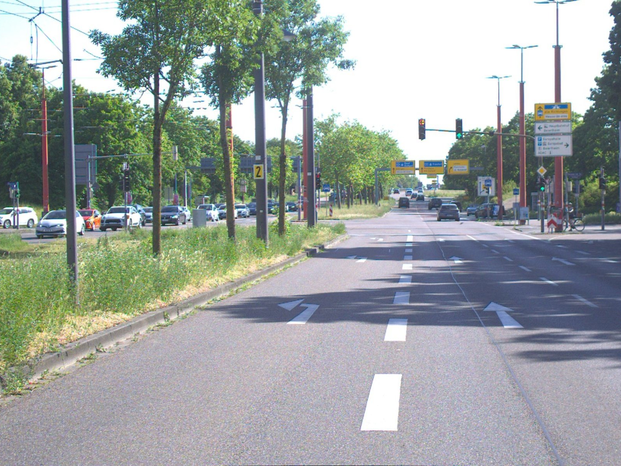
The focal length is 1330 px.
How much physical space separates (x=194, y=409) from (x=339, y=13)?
31.8m

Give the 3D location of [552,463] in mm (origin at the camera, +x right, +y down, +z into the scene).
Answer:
(1460, 1381, 8030)

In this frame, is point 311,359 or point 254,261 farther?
point 254,261

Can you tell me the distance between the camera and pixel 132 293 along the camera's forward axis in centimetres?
1596

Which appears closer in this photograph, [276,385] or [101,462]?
[101,462]

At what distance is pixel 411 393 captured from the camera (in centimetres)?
1093

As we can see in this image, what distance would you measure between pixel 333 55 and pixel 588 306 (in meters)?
21.7

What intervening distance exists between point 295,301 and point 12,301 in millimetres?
8686

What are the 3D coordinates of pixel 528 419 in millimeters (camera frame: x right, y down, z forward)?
(1607, 1363, 9771)

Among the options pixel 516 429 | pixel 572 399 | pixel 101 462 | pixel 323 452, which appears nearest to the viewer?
pixel 101 462

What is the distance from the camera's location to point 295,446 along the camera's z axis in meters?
8.61

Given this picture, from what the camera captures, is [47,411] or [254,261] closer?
[47,411]

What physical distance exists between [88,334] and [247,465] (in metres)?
6.02

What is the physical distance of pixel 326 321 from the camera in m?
17.5

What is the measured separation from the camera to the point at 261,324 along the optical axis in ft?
56.1

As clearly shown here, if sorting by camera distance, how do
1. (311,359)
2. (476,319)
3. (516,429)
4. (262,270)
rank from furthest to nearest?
(262,270) > (476,319) > (311,359) > (516,429)

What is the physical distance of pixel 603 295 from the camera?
2322 centimetres

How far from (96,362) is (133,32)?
10.4 meters

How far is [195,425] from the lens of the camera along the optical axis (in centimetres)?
931

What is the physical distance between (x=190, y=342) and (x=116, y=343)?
1.01 metres

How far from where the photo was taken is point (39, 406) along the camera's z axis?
1017cm

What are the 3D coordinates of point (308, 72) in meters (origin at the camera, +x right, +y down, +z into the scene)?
(-0.06, -5.31, 44.34)

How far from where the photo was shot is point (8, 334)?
10919mm
